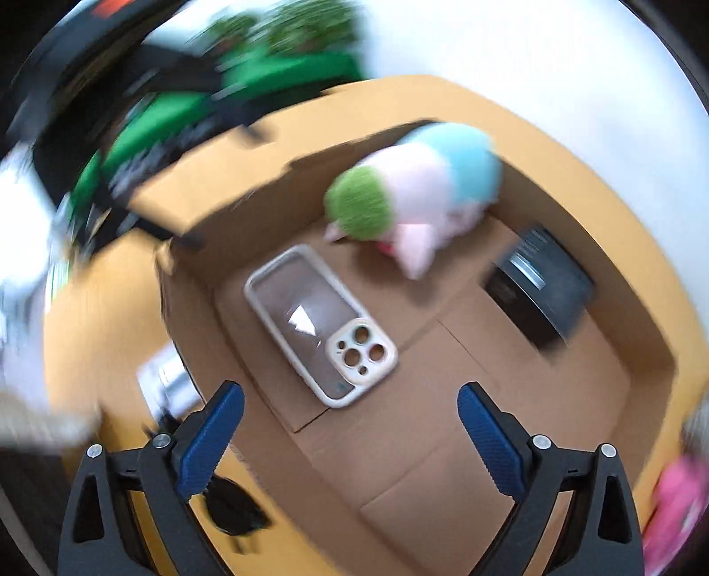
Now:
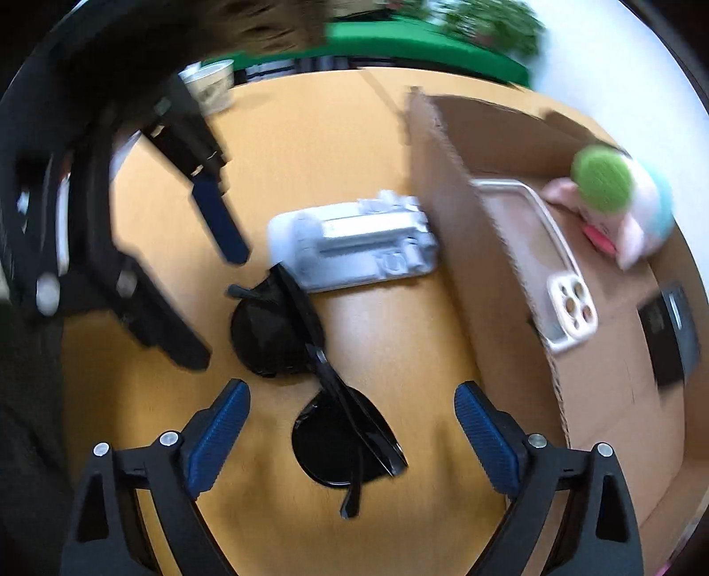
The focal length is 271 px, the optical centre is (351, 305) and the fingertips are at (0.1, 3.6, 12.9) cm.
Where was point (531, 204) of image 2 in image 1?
[308, 262]
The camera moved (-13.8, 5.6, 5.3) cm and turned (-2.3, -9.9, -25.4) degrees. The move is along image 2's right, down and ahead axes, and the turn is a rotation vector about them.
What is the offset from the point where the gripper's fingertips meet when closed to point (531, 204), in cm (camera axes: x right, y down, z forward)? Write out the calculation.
Match in image 1: (308, 262)
Lens distortion: too large to triangulate
Depth ≈ 19.9 cm
Right of the camera ≈ 16.8 cm
Down from the camera ≈ -9.5 cm
From the fingertips = (right, down, depth) − fingertips = (16.8, -9.5, 19.9) − (0.1, 3.6, 12.9) = (16.7, -13.1, 7.0) cm
Would the fingertips close on that exact spot? no
